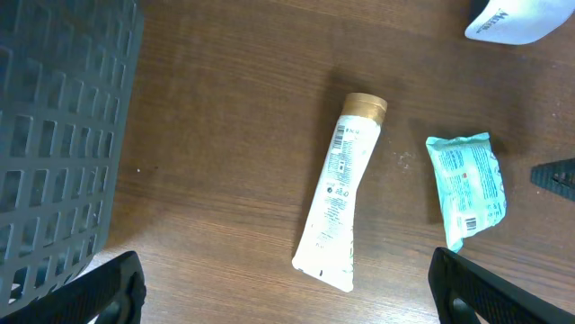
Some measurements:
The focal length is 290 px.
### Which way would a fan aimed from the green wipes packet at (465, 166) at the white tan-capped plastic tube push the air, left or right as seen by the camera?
left

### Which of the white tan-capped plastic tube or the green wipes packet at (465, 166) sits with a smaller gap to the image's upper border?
the green wipes packet

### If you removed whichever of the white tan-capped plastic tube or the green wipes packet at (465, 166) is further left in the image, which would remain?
the green wipes packet

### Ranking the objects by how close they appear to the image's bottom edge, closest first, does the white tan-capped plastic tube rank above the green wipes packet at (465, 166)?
yes

